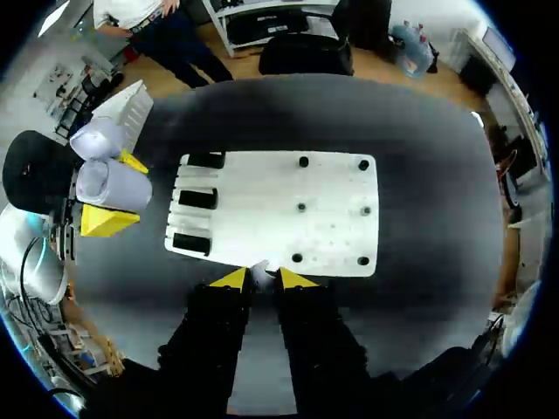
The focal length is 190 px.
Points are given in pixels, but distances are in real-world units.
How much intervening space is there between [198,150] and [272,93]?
0.161m

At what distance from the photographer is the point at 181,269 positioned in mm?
244

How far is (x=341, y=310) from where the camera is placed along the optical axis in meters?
0.192

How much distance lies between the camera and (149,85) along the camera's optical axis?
171.9 centimetres

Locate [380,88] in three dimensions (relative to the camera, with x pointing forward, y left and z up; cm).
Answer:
(24.8, -20.6, 21.4)

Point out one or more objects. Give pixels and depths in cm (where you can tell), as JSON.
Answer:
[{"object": "small white earbud", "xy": [260, 275]}, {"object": "board", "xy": [262, 209], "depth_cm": 23.3}]

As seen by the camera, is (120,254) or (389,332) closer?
(389,332)

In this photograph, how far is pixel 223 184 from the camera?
252 millimetres

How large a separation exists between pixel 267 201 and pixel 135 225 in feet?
0.844

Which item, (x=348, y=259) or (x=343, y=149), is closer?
(x=348, y=259)

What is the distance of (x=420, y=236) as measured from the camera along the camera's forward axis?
0.189 meters

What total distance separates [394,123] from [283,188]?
0.216 meters

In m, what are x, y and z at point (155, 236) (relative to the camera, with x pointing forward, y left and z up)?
(0.266, 0.191, -0.055)

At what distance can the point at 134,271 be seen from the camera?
260 mm

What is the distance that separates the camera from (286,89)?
0.924ft

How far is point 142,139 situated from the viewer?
13.16 inches

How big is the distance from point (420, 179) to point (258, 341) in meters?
0.326

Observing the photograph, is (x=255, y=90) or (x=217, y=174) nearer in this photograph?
(x=217, y=174)
